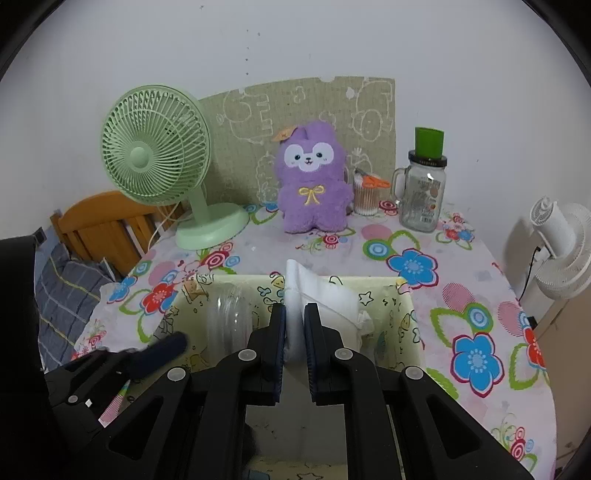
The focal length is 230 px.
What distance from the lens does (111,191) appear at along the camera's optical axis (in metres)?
0.554

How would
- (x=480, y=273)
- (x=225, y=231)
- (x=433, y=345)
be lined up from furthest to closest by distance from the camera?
(x=225, y=231) → (x=480, y=273) → (x=433, y=345)

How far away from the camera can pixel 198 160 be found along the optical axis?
307mm

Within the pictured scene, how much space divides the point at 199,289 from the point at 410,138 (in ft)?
1.587

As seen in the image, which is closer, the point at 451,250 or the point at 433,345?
the point at 433,345

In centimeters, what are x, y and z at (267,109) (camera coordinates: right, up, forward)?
(-5.6, 30.2, 41.1)

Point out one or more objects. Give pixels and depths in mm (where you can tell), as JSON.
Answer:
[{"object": "green desk fan", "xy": [155, 163], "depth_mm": 275}, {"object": "folded white cloth", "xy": [324, 299], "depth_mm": 153}, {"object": "yellow cartoon-print box", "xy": [400, 317], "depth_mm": 149}, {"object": "purple plush toy", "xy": [313, 177], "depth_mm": 375}, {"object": "white fan", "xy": [561, 239]}, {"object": "cotton-swab cup", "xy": [366, 195], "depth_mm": 416}]

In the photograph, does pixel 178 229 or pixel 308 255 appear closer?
pixel 308 255

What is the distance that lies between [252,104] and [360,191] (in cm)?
29.4

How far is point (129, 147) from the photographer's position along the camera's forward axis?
25.3 centimetres

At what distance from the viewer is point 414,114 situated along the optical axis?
364 mm

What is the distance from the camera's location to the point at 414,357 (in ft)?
0.384

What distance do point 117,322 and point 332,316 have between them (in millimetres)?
352

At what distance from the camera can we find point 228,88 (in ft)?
1.255

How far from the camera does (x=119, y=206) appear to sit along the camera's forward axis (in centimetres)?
56.9

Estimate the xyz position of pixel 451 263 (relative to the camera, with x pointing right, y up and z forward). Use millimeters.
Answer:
(251, -17, 299)

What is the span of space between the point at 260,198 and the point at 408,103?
41.4cm

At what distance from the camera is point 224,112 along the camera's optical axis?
1.379 ft
